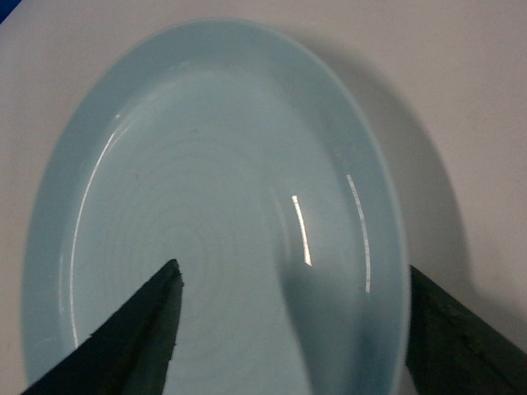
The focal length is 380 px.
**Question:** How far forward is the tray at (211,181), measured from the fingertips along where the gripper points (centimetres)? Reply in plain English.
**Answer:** In the pointing direction, the distance still to close between the jaws and the tray at (211,181) is 5.5 cm.

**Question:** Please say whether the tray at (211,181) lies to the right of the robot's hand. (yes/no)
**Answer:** No.

